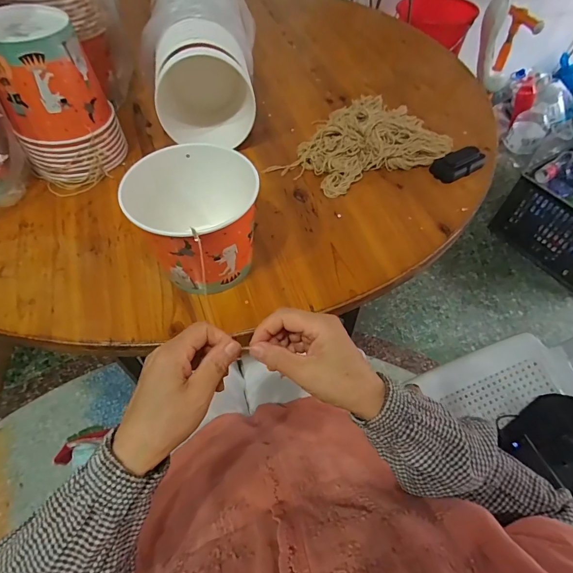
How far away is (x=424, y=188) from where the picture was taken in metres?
0.656

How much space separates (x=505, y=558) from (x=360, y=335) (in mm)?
1105

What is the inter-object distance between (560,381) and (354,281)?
630 mm

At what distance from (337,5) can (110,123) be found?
916mm

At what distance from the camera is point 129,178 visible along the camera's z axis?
471mm

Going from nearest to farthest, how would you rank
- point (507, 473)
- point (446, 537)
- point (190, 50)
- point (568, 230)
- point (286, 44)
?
point (446, 537)
point (507, 473)
point (190, 50)
point (286, 44)
point (568, 230)

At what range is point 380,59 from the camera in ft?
3.140

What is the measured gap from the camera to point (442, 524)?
0.919 feet

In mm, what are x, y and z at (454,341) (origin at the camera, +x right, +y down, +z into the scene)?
(623, 208, 1327)

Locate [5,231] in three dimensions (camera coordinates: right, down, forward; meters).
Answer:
(-0.445, -0.084, 0.585)

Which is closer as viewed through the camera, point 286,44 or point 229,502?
point 229,502

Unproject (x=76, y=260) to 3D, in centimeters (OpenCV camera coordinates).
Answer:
(-31.5, -3.7, 55.1)

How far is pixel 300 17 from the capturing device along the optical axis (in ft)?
3.608

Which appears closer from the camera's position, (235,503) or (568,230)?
(235,503)

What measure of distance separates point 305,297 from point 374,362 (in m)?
0.839

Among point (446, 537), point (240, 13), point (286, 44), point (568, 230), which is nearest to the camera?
point (446, 537)

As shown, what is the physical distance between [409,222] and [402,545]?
0.479 meters

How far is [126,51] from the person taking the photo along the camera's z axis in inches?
31.38

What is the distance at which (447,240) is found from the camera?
0.584 metres

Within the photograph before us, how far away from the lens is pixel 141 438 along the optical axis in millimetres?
252

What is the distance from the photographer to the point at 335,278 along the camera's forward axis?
53.2cm

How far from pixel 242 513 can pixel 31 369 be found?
1.236m

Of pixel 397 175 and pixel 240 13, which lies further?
pixel 240 13
